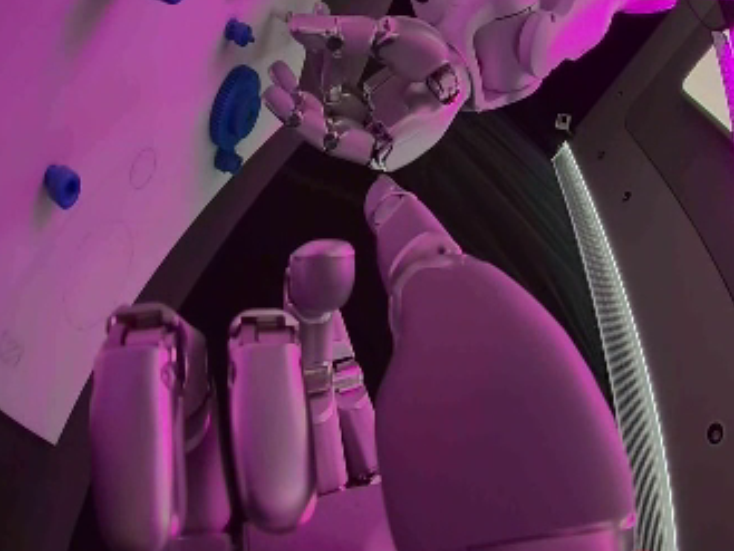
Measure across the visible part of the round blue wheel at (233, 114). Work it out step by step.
Real size: about 6.0 cm
Edges: (218, 145), (255, 71)
Size in pixels = sqrt((255 - 218)^2 + (145 - 71)^2) = 83 px
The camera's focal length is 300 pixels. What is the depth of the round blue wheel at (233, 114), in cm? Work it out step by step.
Depth = focal length * real size / size in pixels = 300 * 6.0 / 83 = 21.7 cm
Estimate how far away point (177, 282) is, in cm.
26.5
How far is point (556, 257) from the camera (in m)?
1.716
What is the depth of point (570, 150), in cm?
246.0
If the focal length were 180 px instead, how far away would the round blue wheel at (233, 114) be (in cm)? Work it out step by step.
Depth = focal length * real size / size in pixels = 180 * 6.0 / 83 = 13.0 cm
